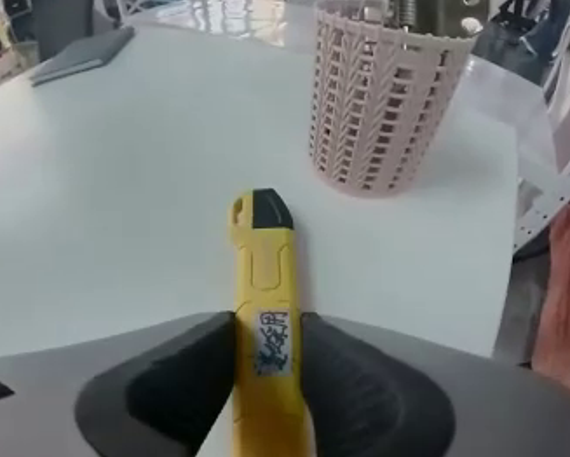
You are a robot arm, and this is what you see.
How far away from the viewer does the pink basket @ <387, 110> sit? A rough figure will do. 13 centimeters.
How far away from the viewer does the surface at <447, 21> sit? A rough figure will do. 10 centimeters.
How far away from the viewer does the surface at <199, 114> sit? A rough figure will do. 25 centimeters.
How far away from the viewer does the surface at <232, 185> sit? A rough figure will do. 19 centimeters.
How far away from the viewer does the surface at <431, 178> sit? A rough figure will do. 19 centimeters.
